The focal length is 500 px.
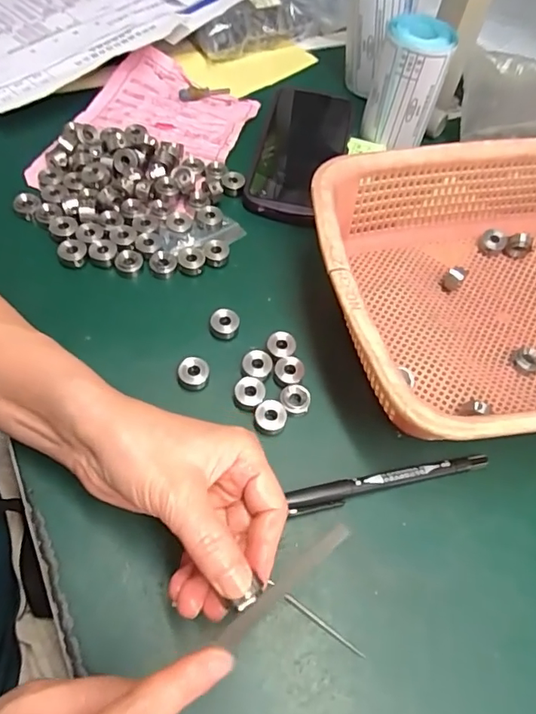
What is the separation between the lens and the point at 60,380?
24.9cm

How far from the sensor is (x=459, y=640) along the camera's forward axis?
0.268 metres

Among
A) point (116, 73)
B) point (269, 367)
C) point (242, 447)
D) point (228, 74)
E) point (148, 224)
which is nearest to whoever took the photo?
point (242, 447)

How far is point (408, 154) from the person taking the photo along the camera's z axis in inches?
13.95

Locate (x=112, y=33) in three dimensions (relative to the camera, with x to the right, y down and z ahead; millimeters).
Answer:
(-148, -309, 472)

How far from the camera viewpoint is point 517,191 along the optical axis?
15.71 inches

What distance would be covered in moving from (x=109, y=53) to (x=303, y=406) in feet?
1.258

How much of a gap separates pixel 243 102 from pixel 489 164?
24.4 centimetres

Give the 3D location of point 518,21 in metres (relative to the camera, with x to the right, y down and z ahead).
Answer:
(0.319, -0.429, 0.617)

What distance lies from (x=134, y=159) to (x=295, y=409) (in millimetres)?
245

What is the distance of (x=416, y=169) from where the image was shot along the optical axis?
36.2cm

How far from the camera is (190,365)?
1.058 feet

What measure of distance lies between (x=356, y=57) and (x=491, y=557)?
0.453 metres

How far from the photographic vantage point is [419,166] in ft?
1.185

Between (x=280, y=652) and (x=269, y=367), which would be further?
(x=269, y=367)

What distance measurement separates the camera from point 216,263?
372mm

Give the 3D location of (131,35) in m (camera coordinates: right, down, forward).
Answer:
(-0.129, -0.307, 0.471)

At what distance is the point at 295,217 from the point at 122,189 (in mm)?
137

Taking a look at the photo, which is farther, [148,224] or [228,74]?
[228,74]

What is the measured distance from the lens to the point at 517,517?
30.3 cm

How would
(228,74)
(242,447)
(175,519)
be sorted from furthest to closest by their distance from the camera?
(228,74), (242,447), (175,519)

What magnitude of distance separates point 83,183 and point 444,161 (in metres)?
0.277

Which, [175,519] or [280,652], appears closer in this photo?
[175,519]
